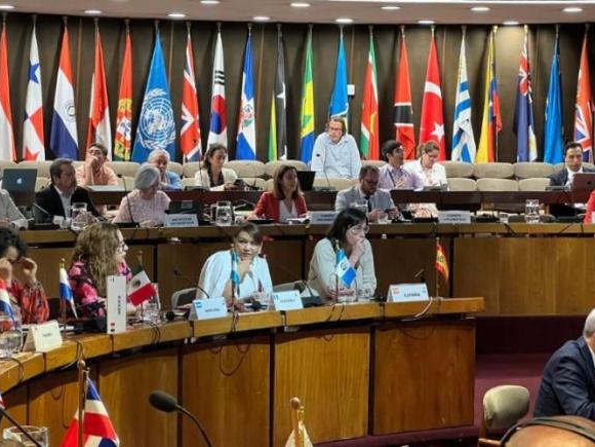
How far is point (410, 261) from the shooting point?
29.1 ft

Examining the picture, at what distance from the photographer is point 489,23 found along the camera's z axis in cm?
1436

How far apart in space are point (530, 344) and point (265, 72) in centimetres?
659

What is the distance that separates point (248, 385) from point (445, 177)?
6.59 metres

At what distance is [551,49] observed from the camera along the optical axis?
1472 centimetres

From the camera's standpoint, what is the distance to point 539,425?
209 centimetres

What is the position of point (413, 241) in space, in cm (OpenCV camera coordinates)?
(84, 13, 885)

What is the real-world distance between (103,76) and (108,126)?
0.57 m

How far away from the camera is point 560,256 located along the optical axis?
8.89 m

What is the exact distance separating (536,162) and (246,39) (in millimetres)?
3635

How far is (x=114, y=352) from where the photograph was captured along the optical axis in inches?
196

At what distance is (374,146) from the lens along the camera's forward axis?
47.3 feet

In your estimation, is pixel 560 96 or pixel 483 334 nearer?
pixel 483 334

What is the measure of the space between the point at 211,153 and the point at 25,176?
7.16ft

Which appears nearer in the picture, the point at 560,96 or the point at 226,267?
the point at 226,267

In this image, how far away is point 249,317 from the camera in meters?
5.65

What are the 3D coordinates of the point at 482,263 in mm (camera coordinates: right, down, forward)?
(1328, 287, 8836)

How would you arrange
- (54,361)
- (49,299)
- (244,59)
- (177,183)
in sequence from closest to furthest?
(54,361), (49,299), (177,183), (244,59)

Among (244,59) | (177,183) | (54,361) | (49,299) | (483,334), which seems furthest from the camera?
(244,59)

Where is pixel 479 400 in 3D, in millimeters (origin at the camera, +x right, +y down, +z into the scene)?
(1079, 1046, 7304)

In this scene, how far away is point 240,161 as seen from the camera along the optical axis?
13.0 metres

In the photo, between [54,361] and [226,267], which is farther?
[226,267]

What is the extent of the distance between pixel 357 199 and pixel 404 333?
2.85 meters
